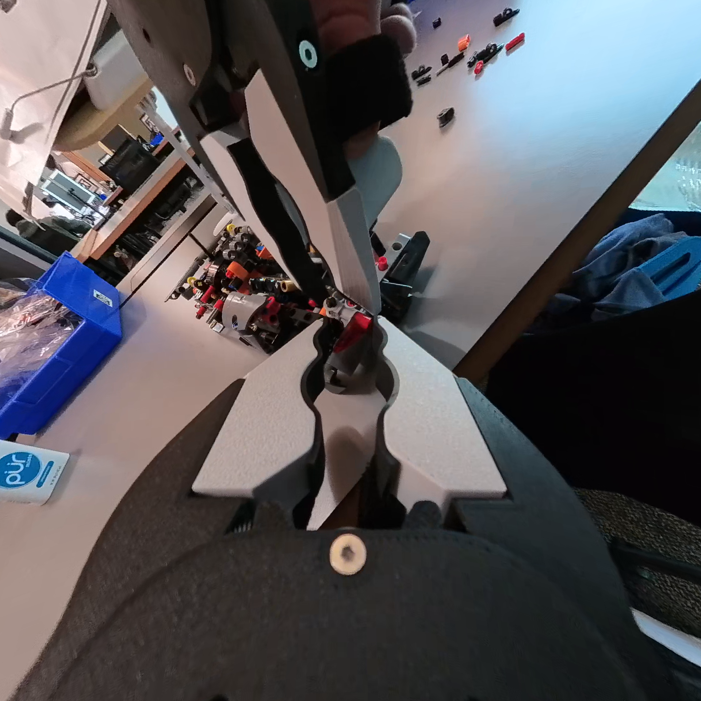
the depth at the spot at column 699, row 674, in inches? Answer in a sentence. The range from the camera to the spot at column 699, row 674 is 16.3 in.
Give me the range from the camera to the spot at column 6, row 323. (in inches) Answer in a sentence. The spot at column 6, row 323 is at a depth of 17.2 in.
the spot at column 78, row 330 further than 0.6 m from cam no
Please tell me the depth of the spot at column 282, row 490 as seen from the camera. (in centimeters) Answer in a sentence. From the viewpoint of this photo, the spot at column 282, row 490 is 6.7 cm away.
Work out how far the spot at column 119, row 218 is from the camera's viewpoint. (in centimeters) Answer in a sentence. Looking through the camera, the spot at column 119, row 218 is about 160.9 cm away.
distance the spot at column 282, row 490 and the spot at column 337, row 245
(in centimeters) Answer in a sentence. Between the spot at column 282, row 490 and the spot at column 337, row 245, the distance is 9.3 cm.
